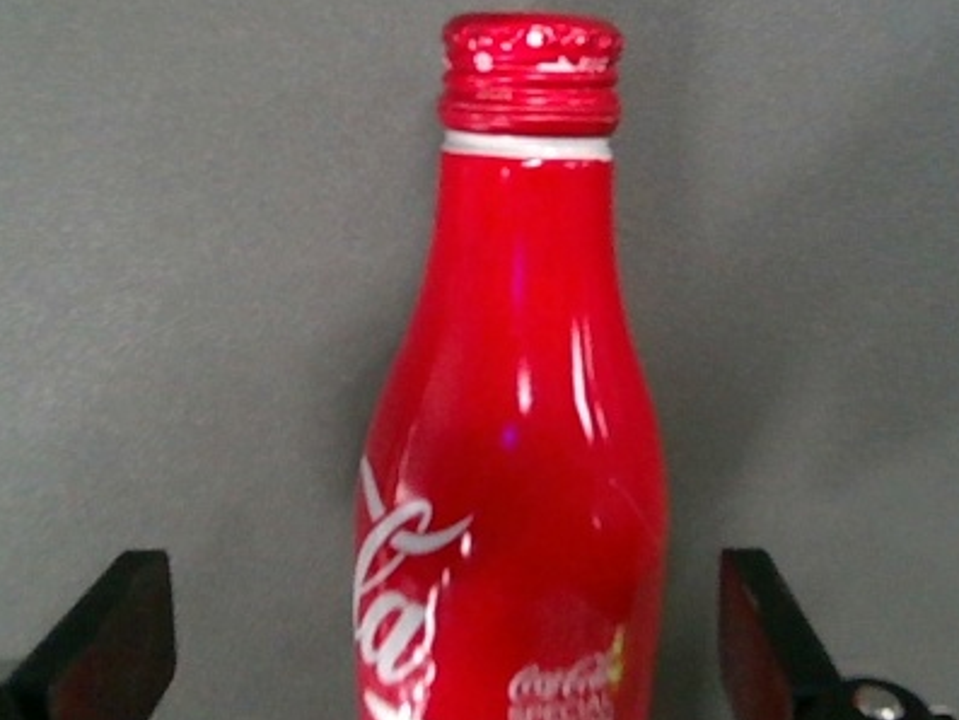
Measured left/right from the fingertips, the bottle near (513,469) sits 12mm right.
